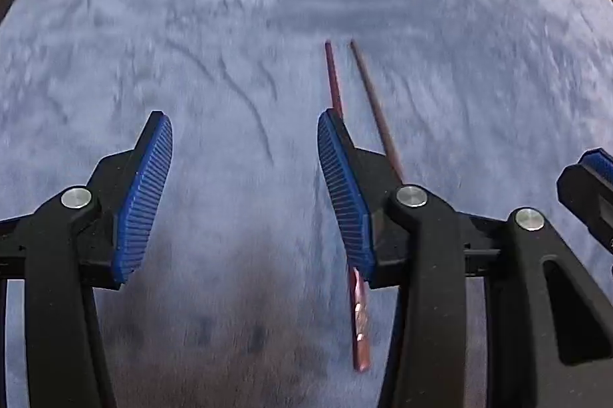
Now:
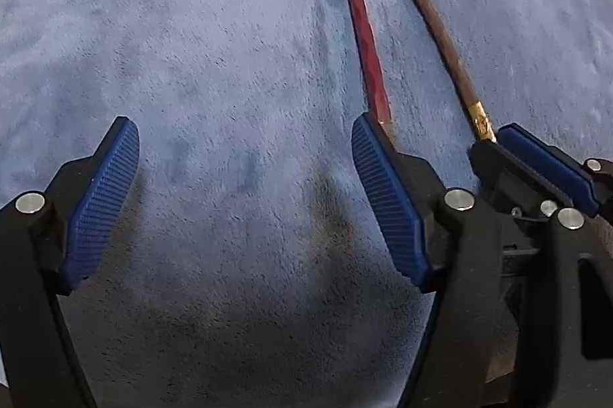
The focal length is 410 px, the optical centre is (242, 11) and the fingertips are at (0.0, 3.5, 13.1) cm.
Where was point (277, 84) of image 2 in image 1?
[280, 275]
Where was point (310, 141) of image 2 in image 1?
[303, 321]
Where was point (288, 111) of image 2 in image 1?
[288, 297]
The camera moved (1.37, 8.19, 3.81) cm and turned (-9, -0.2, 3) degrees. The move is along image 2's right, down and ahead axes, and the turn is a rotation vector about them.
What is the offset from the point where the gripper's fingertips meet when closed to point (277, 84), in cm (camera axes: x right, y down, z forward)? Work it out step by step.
In image 1: (280, 275)
Lens distortion: too large to triangulate
Depth by eye ≈ 17.3 cm
Right of the camera = (x - centre x) * depth / focal length = (277 - 242) * 17.3 / 410 = 1.5 cm
Down from the camera = (y - centre y) * depth / focal length = (84 - 11) * 17.3 / 410 = 3.1 cm
Offset = (right, down, depth) - fingertips = (1.5, 3.1, 17.3) - (0.0, 3.5, 13.1) = (1.5, -0.4, 4.2) cm
If I closed now, would that point be between the fingertips? no
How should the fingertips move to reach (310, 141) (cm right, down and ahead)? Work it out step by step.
In image 1: (303, 321)
Lens distortion: too large to triangulate
Depth by eye ≈ 15.7 cm
Right of the camera ≈ 2.7 cm
Down from the camera ≈ 5.2 cm
Offset = (right, down, depth) - fingertips = (2.7, 5.2, 15.7) - (0.0, 3.5, 13.1) = (2.7, 1.7, 2.6) cm
If I closed now, would that point be between the fingertips? no
